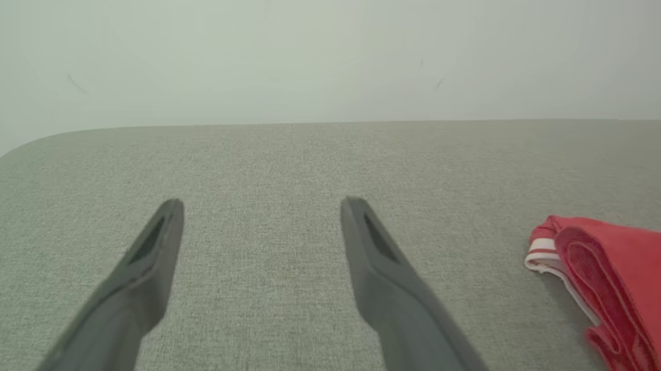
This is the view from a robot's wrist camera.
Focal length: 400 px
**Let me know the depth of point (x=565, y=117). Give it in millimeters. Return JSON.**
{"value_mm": 724}

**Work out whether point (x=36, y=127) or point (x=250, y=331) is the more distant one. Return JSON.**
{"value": "point (x=36, y=127)"}

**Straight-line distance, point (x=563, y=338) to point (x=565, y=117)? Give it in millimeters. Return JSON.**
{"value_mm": 592}

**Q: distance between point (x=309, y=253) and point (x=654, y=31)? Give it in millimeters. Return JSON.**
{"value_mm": 710}

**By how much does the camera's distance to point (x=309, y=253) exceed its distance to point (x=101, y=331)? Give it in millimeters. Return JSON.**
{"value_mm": 203}

